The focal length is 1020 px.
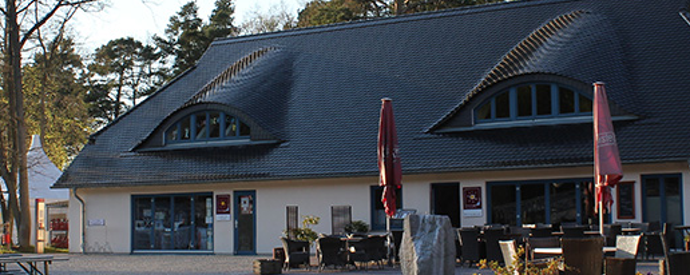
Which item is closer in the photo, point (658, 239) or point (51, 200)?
point (658, 239)

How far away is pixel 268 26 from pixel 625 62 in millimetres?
30486

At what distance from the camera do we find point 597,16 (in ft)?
87.1

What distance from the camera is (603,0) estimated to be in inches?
1078

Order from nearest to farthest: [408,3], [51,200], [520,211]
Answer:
[520,211] < [51,200] < [408,3]

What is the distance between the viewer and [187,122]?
28854mm

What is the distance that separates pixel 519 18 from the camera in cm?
2820

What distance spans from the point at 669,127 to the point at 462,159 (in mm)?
4708

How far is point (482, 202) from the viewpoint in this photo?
23.9 meters

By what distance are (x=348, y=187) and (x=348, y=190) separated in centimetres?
7

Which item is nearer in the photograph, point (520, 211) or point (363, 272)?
point (363, 272)

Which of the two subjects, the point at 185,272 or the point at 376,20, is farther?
the point at 376,20

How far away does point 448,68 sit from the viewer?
27.4m

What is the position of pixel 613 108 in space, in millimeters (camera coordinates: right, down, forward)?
(6091, -653, 23125)

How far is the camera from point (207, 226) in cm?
2766

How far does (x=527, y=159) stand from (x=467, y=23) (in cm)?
728

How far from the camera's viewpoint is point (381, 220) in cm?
2532

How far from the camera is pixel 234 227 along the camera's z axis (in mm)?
27068

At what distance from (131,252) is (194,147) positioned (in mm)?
3458

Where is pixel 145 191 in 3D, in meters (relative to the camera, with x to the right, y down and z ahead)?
(-5.56, 1.51, 28.56)

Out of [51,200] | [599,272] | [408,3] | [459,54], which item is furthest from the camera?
[408,3]

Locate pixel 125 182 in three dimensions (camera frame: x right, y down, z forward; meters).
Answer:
(-6.00, 1.22, 28.02)

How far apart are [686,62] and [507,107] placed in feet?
14.1
